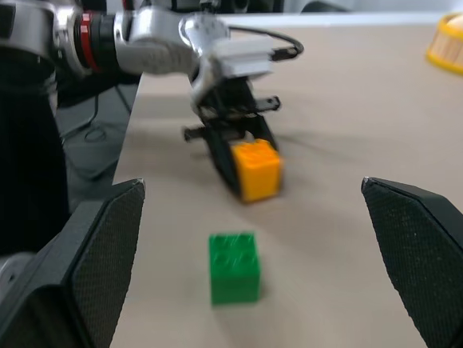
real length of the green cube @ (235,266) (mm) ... 44
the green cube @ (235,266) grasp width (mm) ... 29
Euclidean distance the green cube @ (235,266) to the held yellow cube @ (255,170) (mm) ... 88
